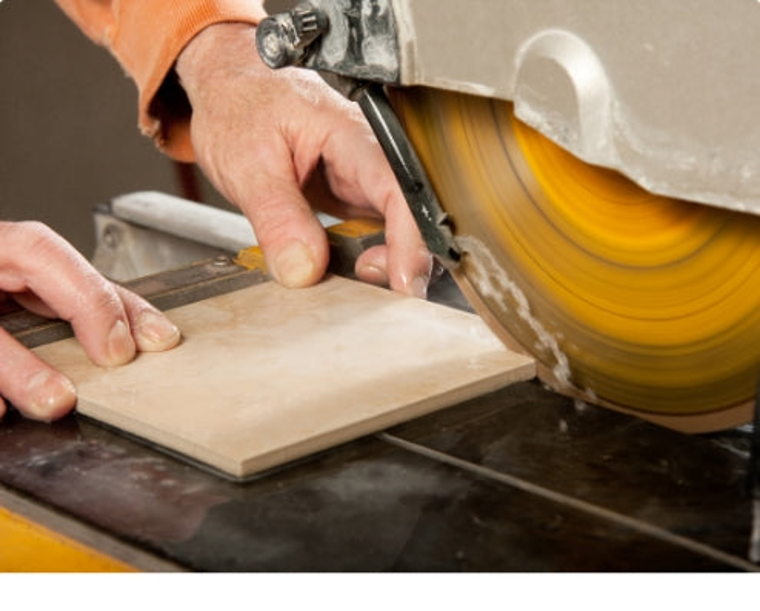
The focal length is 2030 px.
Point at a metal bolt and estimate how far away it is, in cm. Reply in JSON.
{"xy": [290, 36], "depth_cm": 94.0}
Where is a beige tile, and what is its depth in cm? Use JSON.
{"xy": [291, 374], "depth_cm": 97.9}
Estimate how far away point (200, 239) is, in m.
1.35
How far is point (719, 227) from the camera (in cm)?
87.7
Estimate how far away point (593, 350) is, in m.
0.96
